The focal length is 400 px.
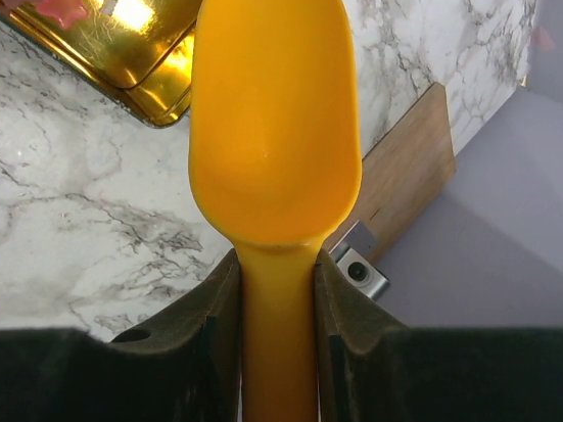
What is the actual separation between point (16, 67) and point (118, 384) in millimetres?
207

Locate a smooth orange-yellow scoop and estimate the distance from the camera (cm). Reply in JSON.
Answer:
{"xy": [274, 108], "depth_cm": 12.9}

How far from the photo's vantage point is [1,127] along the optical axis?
0.685 ft

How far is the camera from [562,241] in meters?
0.551

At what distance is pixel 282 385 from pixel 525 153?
641 mm

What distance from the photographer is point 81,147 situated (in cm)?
24.1

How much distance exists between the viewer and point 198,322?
0.082 m

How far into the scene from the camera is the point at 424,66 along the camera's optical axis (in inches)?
16.44

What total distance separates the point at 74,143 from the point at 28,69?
0.156 feet

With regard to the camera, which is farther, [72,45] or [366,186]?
[366,186]

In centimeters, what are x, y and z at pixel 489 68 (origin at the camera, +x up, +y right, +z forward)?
(19.1, 28.0, 51.9)

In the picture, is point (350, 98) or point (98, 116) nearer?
point (350, 98)

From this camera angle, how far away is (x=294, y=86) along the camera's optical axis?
0.429 ft

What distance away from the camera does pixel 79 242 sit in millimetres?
280

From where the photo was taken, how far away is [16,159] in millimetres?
223

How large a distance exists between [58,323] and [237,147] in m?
0.263

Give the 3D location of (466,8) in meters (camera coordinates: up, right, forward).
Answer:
(0.213, 0.194, 0.405)

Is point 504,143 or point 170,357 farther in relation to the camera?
point 504,143
